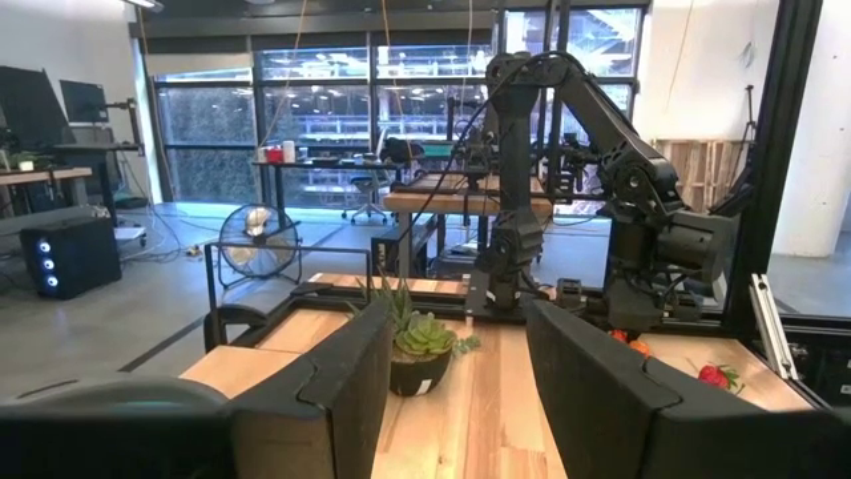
What forward advance puts the fingertips level with the potted green plant located at 427,343?
[A] 70 centimeters
[B] 143 centimeters
[C] 34 centimeters
[D] 293 centimeters

[C]

What two moves in the plane normal to the approach direction would put the TCP in line with the potted green plant located at 427,343?
[A] 1 centimeter to the left, then 23 centimeters down
[B] 1 centimeter to the left, then 23 centimeters up

[A]

